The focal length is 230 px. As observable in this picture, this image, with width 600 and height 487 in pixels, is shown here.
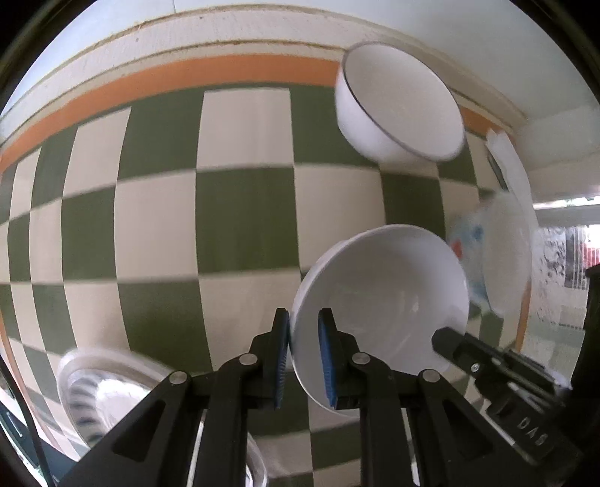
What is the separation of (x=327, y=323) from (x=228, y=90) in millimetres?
200

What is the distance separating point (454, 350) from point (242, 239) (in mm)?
163

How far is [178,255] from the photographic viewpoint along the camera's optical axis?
6.02 inches

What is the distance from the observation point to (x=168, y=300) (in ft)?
0.496

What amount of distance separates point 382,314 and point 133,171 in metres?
0.224

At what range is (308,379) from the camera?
112 millimetres

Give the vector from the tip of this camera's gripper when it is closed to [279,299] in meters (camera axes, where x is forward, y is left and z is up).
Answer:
(0.039, 0.018, 0.001)

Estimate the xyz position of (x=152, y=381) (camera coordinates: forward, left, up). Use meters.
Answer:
(0.103, 0.093, -0.078)

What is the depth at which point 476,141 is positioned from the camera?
22.3 cm

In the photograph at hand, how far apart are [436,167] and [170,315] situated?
0.286 meters

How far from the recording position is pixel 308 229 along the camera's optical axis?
17.4 centimetres

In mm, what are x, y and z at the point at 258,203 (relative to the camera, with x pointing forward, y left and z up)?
(166, 34, 38)

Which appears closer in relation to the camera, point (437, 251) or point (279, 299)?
point (437, 251)

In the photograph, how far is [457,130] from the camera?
0.138 metres

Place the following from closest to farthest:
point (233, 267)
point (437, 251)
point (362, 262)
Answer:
point (437, 251) → point (362, 262) → point (233, 267)

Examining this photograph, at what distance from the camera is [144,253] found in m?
0.146

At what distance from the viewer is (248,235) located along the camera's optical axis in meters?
0.164

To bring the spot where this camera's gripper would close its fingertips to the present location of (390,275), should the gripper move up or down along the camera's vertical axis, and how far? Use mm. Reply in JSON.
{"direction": "up", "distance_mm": 21}

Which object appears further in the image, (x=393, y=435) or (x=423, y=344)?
(x=423, y=344)

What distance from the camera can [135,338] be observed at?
144 mm

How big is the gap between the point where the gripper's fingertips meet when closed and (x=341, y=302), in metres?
0.032

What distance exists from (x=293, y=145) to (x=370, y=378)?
0.168 meters

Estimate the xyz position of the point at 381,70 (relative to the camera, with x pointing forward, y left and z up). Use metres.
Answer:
(0.137, -0.064, 0.153)

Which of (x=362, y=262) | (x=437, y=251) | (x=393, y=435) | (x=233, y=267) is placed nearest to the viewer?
(x=393, y=435)

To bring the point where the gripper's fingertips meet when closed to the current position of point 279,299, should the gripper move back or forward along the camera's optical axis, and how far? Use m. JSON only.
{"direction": "forward", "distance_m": 0.039}

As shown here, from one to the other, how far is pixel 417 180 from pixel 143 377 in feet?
0.895

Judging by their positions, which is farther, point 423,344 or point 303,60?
point 303,60
